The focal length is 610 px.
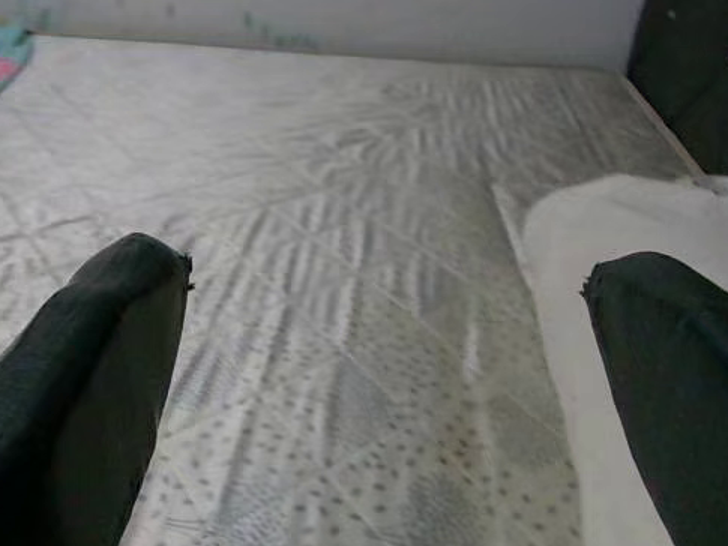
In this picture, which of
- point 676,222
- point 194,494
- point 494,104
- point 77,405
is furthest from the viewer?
point 494,104

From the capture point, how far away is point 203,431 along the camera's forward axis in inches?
20.33

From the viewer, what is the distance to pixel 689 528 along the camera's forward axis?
81 millimetres

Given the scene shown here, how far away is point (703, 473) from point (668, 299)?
22mm

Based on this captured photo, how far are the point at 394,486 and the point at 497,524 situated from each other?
0.082 m

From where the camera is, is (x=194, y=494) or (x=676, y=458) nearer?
(x=676, y=458)

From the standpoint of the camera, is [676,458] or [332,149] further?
[332,149]

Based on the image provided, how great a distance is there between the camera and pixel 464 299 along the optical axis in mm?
682

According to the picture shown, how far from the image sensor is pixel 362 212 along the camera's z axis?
810 mm

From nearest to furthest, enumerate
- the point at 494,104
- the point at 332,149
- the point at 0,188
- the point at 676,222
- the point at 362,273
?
1. the point at 676,222
2. the point at 362,273
3. the point at 0,188
4. the point at 332,149
5. the point at 494,104

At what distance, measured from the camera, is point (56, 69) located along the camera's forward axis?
120.4 cm

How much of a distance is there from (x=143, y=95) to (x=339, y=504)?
0.914 metres

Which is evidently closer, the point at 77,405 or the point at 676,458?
the point at 77,405

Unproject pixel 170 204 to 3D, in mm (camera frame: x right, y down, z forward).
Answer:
(-262, -92, 806)

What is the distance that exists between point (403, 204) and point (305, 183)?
146 mm

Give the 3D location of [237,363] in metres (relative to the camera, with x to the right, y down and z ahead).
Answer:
(-0.121, 0.087, 0.580)

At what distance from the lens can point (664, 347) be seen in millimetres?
84

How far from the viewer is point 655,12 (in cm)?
114.8

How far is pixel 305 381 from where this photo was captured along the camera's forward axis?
56.8 cm

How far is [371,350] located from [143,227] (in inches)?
13.87

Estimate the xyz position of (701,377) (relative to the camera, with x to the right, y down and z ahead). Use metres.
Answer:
(0.041, 0.013, 0.076)

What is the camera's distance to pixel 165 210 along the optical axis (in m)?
0.791

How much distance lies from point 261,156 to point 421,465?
58.0cm
